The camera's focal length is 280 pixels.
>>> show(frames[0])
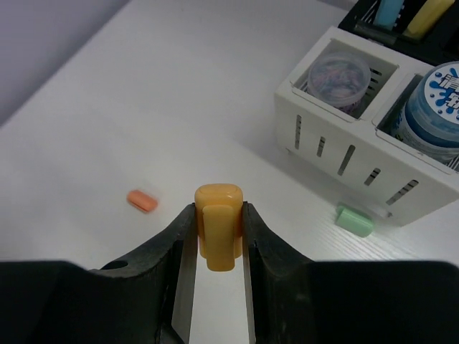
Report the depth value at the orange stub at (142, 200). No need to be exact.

40cm, roughly.

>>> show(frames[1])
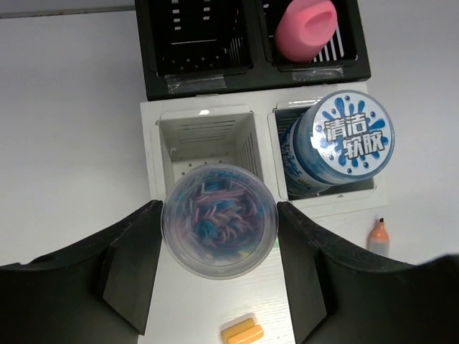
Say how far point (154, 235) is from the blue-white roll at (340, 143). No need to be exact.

roughly 13cm

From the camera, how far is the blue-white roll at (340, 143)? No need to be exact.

Around 19cm.

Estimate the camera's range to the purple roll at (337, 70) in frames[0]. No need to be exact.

29cm.

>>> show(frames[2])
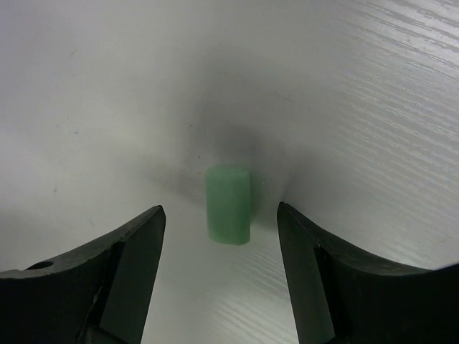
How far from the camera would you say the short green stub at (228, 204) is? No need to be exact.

Around 14cm.

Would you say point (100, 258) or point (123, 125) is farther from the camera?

Point (123, 125) is deeper.

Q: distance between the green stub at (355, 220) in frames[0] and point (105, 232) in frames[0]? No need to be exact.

Around 34cm.

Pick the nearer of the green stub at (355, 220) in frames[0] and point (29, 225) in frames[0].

The green stub at (355, 220) in frames[0] is nearer.

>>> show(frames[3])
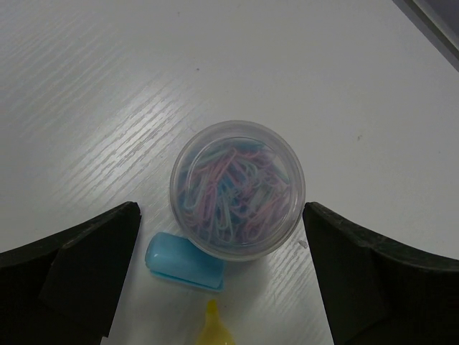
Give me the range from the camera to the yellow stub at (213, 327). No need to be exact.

Roughly 15cm from the viewpoint.

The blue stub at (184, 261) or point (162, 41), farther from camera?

Point (162, 41).

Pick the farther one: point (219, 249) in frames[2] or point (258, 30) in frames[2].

Point (219, 249) in frames[2] lies farther out.

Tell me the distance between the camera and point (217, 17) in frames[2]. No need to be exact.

It's about 13cm away.

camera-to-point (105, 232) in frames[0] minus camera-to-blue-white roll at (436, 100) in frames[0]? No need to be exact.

Around 19cm deeper.

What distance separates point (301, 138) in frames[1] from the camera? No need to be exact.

It's about 20cm away.

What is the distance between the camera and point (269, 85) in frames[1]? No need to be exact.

23cm, roughly.

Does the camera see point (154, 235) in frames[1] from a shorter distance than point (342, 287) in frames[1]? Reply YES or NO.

NO.

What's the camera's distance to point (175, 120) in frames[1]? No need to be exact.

Approximately 21cm.

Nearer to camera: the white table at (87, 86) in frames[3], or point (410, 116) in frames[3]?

That's the white table at (87, 86) in frames[3].

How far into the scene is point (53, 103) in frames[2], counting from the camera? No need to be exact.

The camera is 18cm from point (53, 103) in frames[2].

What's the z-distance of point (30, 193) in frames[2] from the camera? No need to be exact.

It's 21cm away.

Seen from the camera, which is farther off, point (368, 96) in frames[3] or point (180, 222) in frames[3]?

Point (368, 96) in frames[3] is more distant.

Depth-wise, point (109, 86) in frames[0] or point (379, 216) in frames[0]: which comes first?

Going with point (379, 216) in frames[0].

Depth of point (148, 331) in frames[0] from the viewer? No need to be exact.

That's 6cm.

